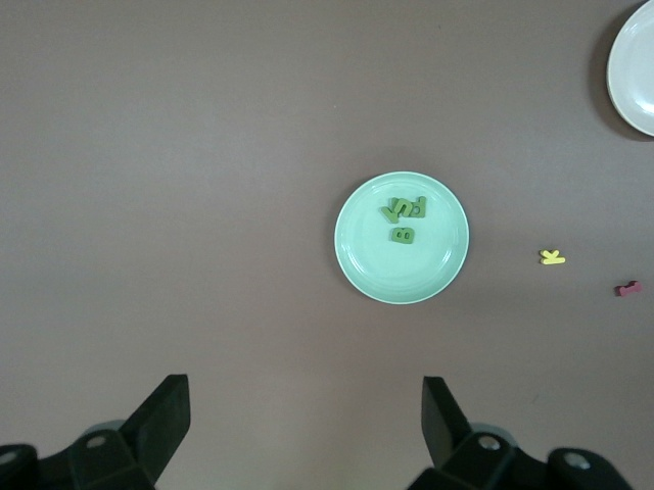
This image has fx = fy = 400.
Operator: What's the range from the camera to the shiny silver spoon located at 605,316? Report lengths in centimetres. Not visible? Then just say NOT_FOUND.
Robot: NOT_FOUND
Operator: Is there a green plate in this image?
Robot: yes
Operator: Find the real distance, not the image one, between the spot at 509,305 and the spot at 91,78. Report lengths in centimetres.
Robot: 73.7 cm
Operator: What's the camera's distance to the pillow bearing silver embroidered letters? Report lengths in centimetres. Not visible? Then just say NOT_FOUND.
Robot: NOT_FOUND
